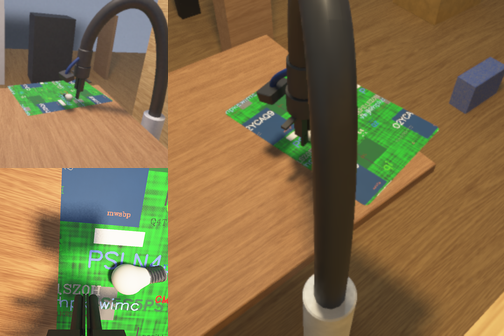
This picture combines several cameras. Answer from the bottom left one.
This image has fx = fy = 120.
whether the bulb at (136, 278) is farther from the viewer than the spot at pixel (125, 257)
No
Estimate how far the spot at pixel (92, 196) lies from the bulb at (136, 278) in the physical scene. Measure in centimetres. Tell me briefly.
The distance from the bulb at (136, 278) to the spot at pixel (92, 196) is 8.7 centimetres.
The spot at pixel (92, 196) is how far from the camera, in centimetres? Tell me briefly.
The estimated depth of the spot at pixel (92, 196) from the camera is 11.9 centimetres.
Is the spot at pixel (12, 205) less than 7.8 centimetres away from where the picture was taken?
No
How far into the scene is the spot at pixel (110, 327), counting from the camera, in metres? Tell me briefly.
Relative to the camera, the spot at pixel (110, 327) sits at a depth of 0.155 metres.
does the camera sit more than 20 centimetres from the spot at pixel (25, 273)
No
